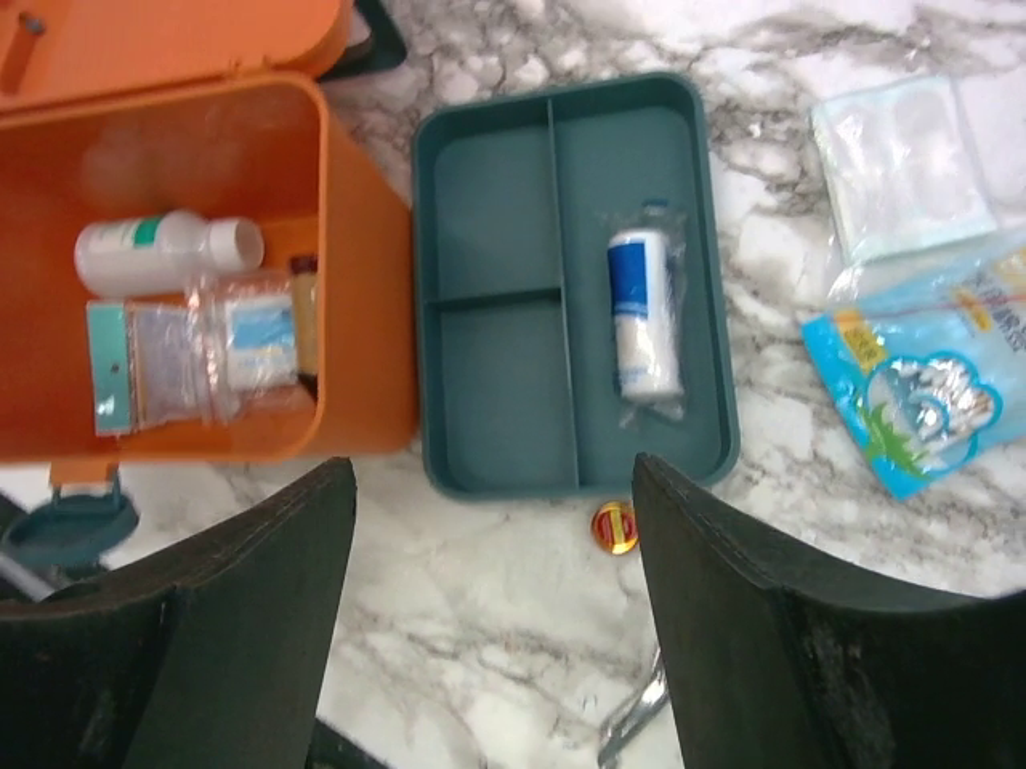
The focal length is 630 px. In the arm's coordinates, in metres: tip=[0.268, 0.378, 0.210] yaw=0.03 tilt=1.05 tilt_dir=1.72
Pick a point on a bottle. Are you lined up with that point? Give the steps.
Bottle: pixel (130, 257)
Where the gripper would land if lowered vertically: (575, 482)
Gap right in the picture ≈ -0.246 m
Gap up in the picture ≈ 0.129 m
Picture right, in the arm's axes = (cos(yaw), sin(yaw)) = (cos(0.03), sin(0.03)) = (1.000, 0.030)
Picture up, in the arm's axes = (-sin(yaw), cos(yaw)) = (-0.030, 1.000)
Move = gap right × picture right + gap up × picture up = -0.246 × (1.000, 0.030) + 0.129 × (-0.030, 1.000) = (-0.250, 0.122) m
Goal = tip + move = (0.268, 0.378) + (-0.250, 0.122) = (0.018, 0.500) m
Length of the move = √((-0.250)² + 0.122²) = 0.278 m
Lined up (within 0.02 m)? 0.278 ≥ 0.02, so no
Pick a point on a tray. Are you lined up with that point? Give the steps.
Tray: pixel (521, 177)
Where the gripper would land if lowered vertically: (575, 482)
Gap right in the picture ≈ -0.027 m
Gap up in the picture ≈ 0.173 m
Picture right, in the arm's axes = (cos(yaw), sin(yaw)) = (cos(0.03), sin(0.03)) = (1.000, 0.030)
Picture up, in the arm's axes = (-sin(yaw), cos(yaw)) = (-0.030, 1.000)
Move = gap right × picture right + gap up × picture up = -0.027 × (1.000, 0.030) + 0.173 × (-0.030, 1.000) = (-0.032, 0.172) m
Goal = tip + move = (0.268, 0.378) + (-0.032, 0.172) = (0.236, 0.550) m
Length of the move = √((-0.032)² + 0.172²) = 0.175 m
Lined up (within 0.02 m)? 0.175 ≥ 0.02, so no
